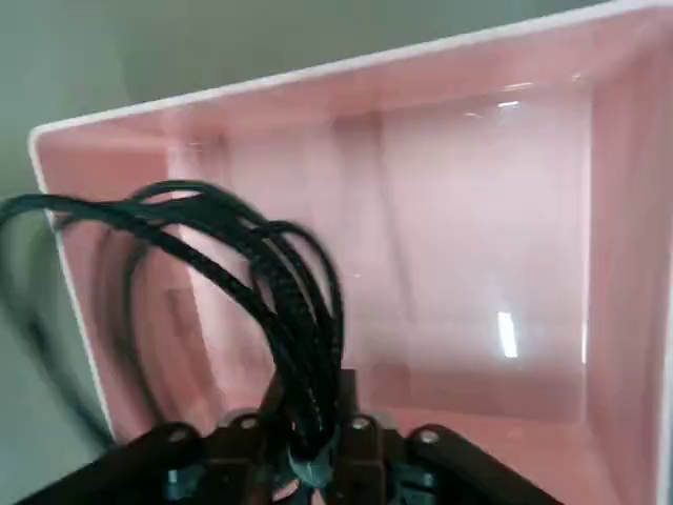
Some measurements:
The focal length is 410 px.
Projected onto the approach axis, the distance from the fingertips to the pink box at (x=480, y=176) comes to 11.4 cm.
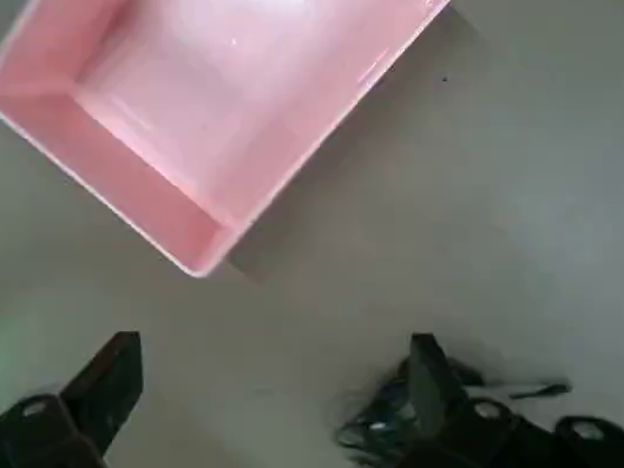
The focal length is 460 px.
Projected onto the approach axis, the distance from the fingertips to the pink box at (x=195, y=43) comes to 30.5 cm.
